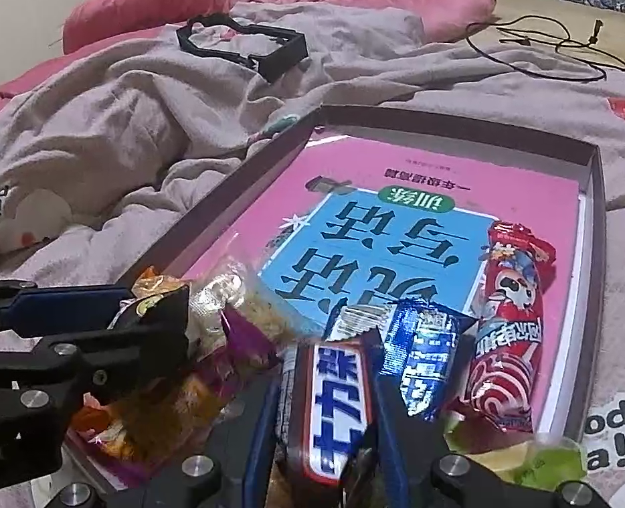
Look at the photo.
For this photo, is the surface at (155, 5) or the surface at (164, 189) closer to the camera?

surface at (164, 189)

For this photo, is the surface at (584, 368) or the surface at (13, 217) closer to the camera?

surface at (584, 368)

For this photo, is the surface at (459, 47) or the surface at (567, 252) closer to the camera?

surface at (567, 252)

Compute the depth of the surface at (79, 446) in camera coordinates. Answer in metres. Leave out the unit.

0.147

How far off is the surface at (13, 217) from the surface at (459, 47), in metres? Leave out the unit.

0.555

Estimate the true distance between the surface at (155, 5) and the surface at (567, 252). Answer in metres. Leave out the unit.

0.787

